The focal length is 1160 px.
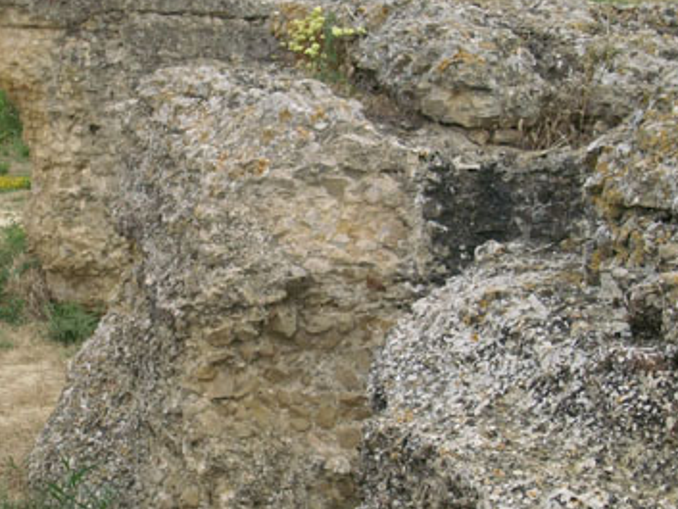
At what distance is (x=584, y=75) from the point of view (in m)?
4.83

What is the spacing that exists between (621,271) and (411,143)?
1.47 metres

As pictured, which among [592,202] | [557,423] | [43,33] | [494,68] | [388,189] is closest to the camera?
[557,423]

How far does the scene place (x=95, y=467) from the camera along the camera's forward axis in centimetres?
443

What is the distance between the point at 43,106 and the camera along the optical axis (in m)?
7.35

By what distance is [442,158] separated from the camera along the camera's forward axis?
395 centimetres

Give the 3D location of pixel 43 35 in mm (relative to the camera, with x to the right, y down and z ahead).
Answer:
(-1885, -1403, 7231)

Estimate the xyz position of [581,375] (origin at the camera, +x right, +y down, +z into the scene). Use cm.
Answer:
(54, 28, 275)

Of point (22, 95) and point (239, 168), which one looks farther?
point (22, 95)

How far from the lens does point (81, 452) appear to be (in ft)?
14.9

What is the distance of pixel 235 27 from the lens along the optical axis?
22.6 ft

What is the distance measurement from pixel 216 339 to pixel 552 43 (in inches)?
83.3

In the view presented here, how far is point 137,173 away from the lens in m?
4.69

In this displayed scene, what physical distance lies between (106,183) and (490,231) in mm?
4195

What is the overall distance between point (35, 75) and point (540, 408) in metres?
5.35

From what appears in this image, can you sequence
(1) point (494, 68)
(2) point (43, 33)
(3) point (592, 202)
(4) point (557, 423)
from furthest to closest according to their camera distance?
(2) point (43, 33)
(1) point (494, 68)
(3) point (592, 202)
(4) point (557, 423)

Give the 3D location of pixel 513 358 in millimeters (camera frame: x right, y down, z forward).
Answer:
(421, 254, 2923)

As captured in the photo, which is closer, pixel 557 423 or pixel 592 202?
pixel 557 423

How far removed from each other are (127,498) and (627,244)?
2.12 metres

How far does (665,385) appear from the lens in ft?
8.51

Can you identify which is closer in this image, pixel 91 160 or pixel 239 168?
pixel 239 168

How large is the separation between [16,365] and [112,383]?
2.44m

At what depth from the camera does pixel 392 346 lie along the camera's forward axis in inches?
131
